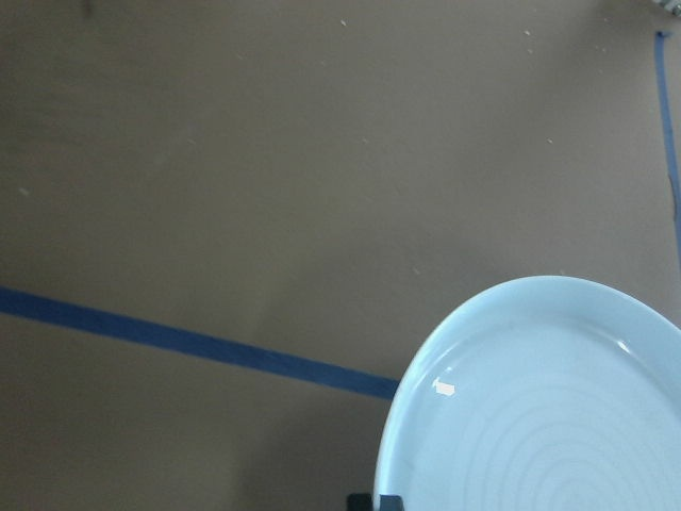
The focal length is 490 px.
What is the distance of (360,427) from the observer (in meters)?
0.22

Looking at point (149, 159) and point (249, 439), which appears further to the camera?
point (149, 159)

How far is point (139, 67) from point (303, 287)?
5.39 inches

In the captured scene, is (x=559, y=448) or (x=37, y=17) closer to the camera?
(x=559, y=448)

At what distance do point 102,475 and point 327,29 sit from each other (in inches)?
10.11

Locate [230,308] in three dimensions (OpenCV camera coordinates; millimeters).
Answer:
(-49, 22, 220)

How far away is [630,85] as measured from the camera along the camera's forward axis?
385 millimetres

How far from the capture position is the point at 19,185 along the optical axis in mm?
208

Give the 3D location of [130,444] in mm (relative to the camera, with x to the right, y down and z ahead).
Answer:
(-81, 72, 190)

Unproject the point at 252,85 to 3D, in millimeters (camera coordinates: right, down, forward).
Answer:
(-47, -92, 263)

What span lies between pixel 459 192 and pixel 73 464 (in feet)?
0.75

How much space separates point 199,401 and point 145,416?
21mm

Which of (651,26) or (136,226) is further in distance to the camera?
(651,26)

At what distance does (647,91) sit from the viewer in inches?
15.40

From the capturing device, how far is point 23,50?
0.23 m

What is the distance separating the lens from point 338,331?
23.4cm

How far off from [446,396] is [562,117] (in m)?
0.24

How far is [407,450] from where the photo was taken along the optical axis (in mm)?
178

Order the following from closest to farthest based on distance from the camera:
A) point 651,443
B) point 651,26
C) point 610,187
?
point 651,443 → point 610,187 → point 651,26

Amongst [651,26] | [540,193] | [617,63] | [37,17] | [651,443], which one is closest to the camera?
[651,443]

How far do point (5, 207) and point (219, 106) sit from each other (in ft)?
0.35

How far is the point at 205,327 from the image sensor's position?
214 mm

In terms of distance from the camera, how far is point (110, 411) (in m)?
0.19
